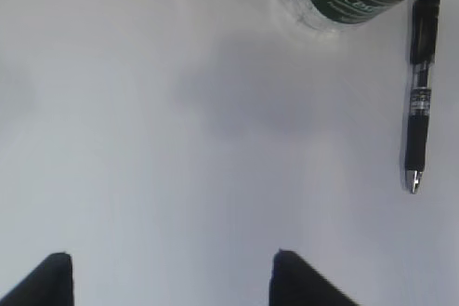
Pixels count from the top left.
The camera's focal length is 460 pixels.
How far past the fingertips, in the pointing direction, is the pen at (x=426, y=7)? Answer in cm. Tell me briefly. 23.4 centimetres or so.
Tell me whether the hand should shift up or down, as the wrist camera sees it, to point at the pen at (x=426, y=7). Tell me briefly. Up, in its own frame.
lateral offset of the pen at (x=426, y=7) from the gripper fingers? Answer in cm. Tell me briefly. Looks like 17.7 centimetres to the right.
